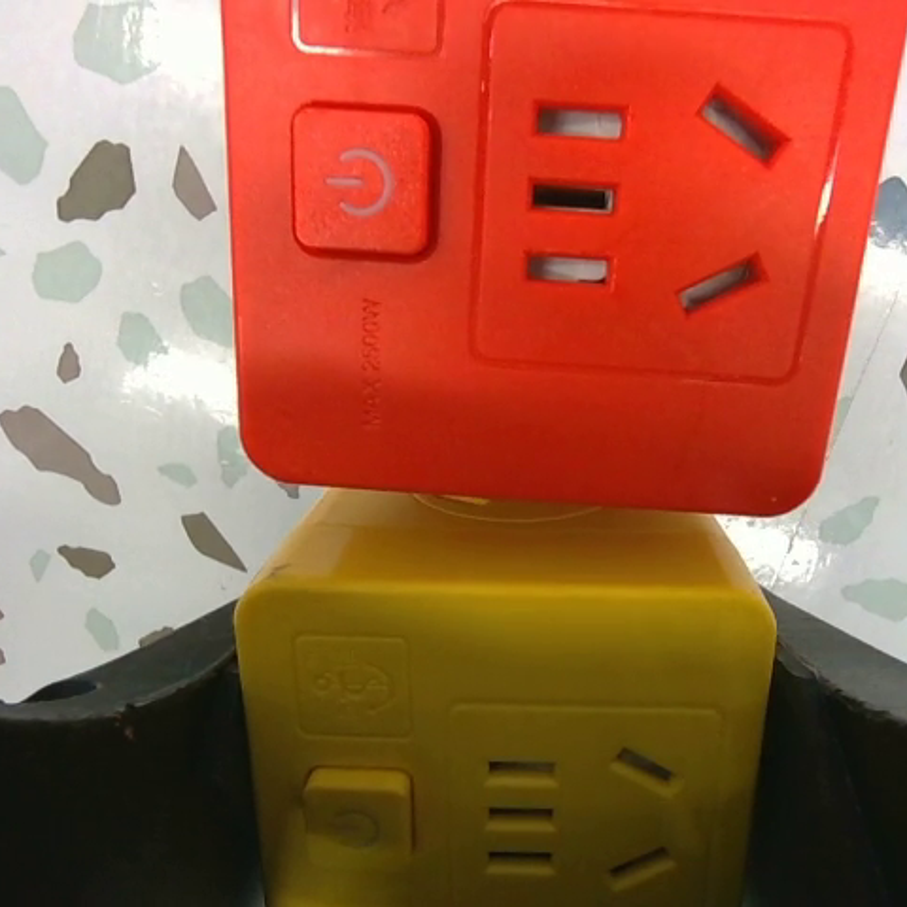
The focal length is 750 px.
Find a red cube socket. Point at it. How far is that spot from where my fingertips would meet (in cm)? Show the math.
Where the fingertips would meet: at (512, 554), depth ≈ 14.9 cm
Red cube socket: at (548, 240), depth ≈ 6.8 cm
Forward = object depth − fingertip depth = 6.8 − 14.9 = -8.1 cm
Right of the fingertips ≈ 0.4 cm
Down from the fingertips ≈ -3.8 cm
Straight-line distance = √(forward² + right² + down²) = √((-8.1)² + 0.4² + (-3.8)²) = 9.0 cm
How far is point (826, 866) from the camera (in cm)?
7.4
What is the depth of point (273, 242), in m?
0.068
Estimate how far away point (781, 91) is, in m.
0.064
